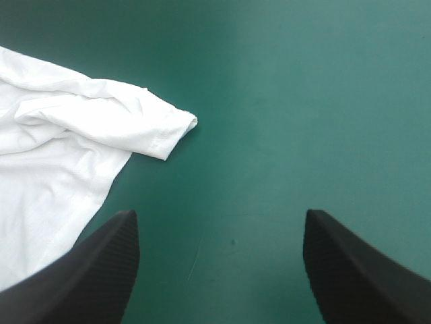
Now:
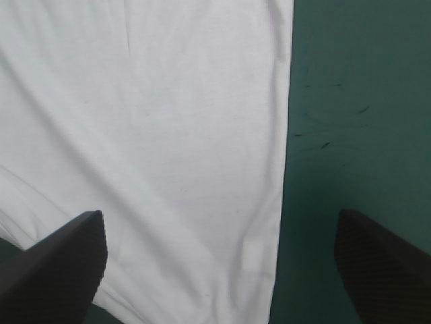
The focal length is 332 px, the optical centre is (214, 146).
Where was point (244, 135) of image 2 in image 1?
out of view
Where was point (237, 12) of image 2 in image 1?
out of view
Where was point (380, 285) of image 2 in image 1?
on the gripper
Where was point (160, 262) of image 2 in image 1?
out of view
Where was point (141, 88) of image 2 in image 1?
out of view
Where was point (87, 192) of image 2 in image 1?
out of view
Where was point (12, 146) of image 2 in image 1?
out of view
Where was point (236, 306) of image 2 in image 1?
out of view
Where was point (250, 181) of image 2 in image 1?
out of view
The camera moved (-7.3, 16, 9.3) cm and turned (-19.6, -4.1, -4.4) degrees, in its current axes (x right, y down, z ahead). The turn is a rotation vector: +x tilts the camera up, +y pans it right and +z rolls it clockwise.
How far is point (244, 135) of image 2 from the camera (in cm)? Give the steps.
Match in image 1: out of view, so can't triangulate
Depth ~ 23.7 cm
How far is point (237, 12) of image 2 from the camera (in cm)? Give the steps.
Match in image 1: out of view, so can't triangulate
Depth ~ 24.6 cm
